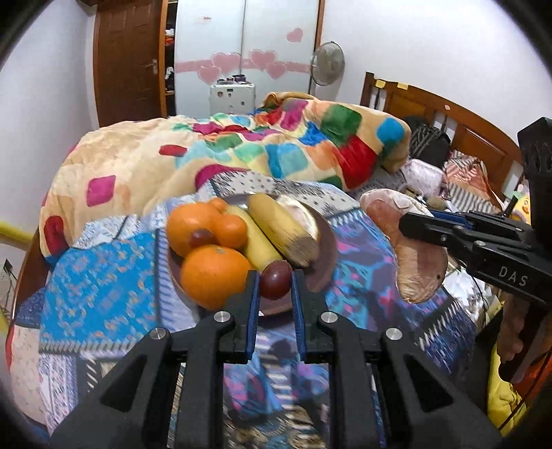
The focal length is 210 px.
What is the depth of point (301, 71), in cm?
178.0
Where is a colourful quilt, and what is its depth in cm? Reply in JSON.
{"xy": [262, 149], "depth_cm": 55.3}
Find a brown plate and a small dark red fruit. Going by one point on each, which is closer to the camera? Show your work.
Brown plate: at (326, 255), depth ≈ 22.7 cm
Small dark red fruit: at (275, 284), depth ≈ 11.4 cm
Comparison: 11.4 < 22.7
Closer to the camera: small dark red fruit
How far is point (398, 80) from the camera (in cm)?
106.9
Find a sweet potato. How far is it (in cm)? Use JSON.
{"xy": [410, 255], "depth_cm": 13.6}
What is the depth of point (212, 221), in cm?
20.7
